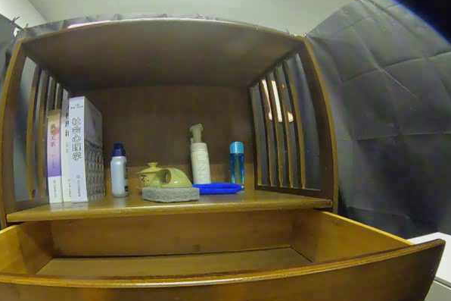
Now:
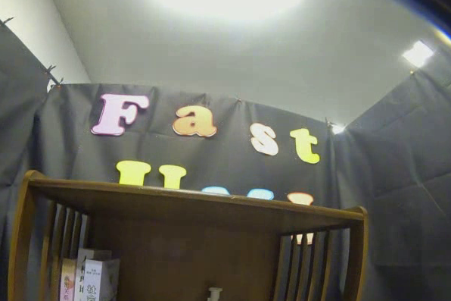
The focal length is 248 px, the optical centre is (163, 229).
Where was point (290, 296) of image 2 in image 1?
[270, 130]
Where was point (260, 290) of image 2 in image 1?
[242, 137]
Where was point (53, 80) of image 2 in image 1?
[18, 27]
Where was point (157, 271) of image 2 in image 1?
[138, 127]
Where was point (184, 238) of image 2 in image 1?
[158, 96]
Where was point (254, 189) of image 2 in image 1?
hidden
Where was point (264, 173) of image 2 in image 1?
hidden
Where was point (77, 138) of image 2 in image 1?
hidden
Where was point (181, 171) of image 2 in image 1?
hidden
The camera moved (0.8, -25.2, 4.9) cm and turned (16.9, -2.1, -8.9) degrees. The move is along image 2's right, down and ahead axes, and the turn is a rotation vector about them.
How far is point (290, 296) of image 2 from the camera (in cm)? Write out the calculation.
Same point in image 1: (270, 130)
Lens distortion: too large to triangulate
Depth by eye ≈ 51.0 cm
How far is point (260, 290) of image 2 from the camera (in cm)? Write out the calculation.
Same point in image 1: (242, 137)
Lens distortion: too large to triangulate
Depth by eye ≈ 62.3 cm
